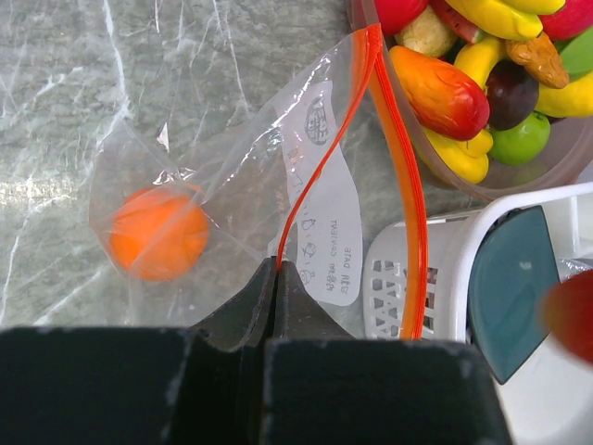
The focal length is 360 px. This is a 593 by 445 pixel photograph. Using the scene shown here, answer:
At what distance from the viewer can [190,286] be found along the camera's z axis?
1.142 ft

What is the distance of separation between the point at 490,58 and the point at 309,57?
0.186 meters

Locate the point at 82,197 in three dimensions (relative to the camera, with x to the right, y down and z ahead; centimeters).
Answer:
(-18.0, -2.3, 30.4)

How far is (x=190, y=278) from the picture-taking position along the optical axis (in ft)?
1.140

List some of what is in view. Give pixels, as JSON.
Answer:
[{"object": "zipper", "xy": [400, 166]}]

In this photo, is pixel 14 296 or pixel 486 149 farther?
pixel 486 149

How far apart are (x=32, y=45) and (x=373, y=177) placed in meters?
0.357

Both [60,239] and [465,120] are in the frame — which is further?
[465,120]

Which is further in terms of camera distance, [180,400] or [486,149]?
[486,149]

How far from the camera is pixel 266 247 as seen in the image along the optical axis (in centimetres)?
38.4

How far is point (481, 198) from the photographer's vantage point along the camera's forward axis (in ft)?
1.281

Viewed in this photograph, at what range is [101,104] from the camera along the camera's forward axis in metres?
0.309

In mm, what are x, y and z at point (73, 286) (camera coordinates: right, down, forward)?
(-186, 52, 303)

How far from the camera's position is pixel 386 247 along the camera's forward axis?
15.88 inches

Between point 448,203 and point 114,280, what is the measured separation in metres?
0.429

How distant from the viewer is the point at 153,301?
0.333 meters

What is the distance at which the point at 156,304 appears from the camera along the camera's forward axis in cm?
33.4
